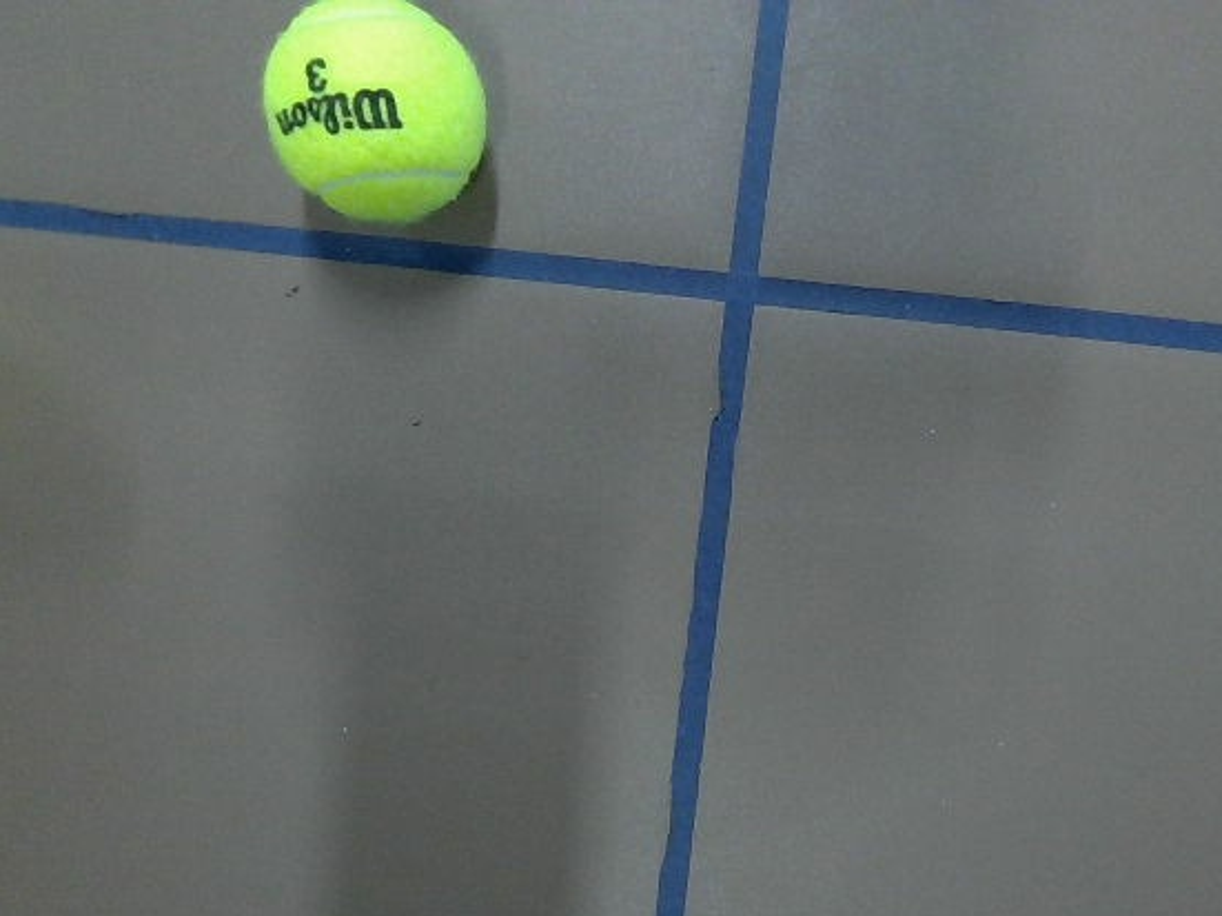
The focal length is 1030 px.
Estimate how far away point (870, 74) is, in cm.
35.8
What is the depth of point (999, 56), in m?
0.36
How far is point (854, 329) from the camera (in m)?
0.36
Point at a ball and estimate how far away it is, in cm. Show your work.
Pixel: (375, 98)
Edges: (267, 112), (484, 112)
Span in the image = 484 - 267 = 217 px
Physical span ≈ 6.4 cm
Depth = focal length × physical span / span in the image = 1030 × 6.4 / 217 = 30.4 cm
